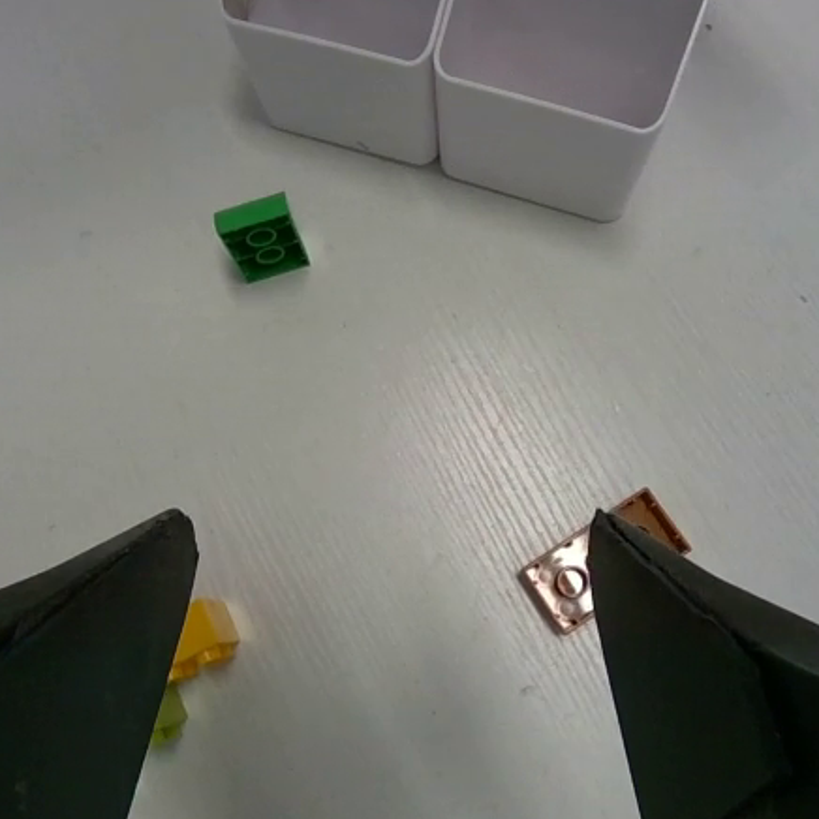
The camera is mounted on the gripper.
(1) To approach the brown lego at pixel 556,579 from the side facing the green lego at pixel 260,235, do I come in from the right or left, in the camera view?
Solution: left
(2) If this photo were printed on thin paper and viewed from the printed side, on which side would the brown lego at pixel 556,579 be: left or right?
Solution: right
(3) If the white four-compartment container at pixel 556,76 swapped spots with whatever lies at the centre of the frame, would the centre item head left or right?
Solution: right
